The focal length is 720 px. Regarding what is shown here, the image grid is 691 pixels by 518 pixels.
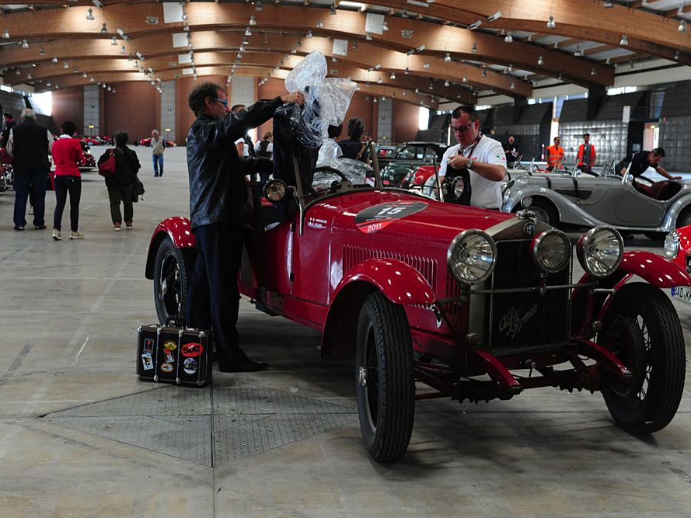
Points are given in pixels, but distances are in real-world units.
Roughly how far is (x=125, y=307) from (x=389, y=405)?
3.70 m

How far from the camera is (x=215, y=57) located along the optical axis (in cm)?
4193

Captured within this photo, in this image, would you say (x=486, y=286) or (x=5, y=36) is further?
(x=5, y=36)

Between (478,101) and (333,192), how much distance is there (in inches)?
1856

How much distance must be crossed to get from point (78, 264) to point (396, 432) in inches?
235

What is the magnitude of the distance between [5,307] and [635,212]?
8.88m

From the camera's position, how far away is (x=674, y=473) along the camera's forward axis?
306 centimetres

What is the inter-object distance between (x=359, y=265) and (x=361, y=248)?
1.23 ft

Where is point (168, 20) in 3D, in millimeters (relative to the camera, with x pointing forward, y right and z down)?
(26321, -6473, -8721)

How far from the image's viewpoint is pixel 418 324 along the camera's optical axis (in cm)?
349

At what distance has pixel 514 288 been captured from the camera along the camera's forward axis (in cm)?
325

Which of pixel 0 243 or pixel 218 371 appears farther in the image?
pixel 0 243

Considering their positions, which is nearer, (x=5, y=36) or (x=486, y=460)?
(x=486, y=460)

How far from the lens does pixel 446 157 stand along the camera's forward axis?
226 inches

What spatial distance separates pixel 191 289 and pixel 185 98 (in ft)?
173

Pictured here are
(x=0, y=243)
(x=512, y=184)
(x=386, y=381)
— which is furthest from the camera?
(x=512, y=184)

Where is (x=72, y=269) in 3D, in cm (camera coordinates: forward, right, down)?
(765, -289, 12)

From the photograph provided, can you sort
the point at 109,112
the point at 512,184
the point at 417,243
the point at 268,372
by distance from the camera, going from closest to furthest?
1. the point at 417,243
2. the point at 268,372
3. the point at 512,184
4. the point at 109,112

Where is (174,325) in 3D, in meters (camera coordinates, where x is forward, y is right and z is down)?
(4.53, -1.07, 0.42)

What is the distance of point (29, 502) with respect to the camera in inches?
105

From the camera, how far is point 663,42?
78.1ft

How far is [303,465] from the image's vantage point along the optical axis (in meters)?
3.05

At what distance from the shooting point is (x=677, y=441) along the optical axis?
3.43 meters
